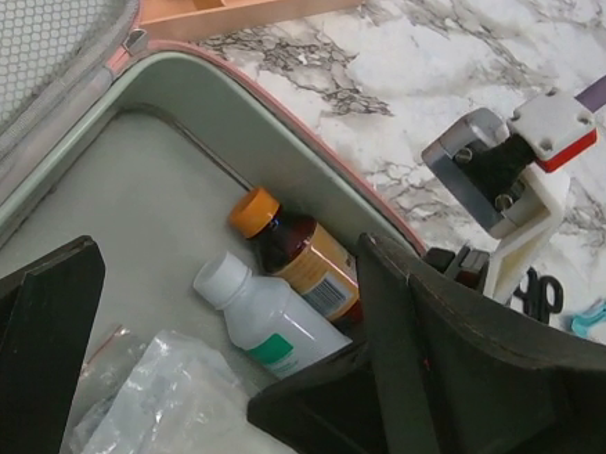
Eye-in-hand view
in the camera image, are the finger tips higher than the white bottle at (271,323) yes
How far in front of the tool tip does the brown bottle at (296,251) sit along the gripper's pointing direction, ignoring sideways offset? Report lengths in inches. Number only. 3.5
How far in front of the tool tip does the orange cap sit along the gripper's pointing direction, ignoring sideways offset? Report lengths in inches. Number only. 4.3
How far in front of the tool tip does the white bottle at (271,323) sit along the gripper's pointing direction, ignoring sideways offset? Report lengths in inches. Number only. 1.8
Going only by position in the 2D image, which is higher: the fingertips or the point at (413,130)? the point at (413,130)
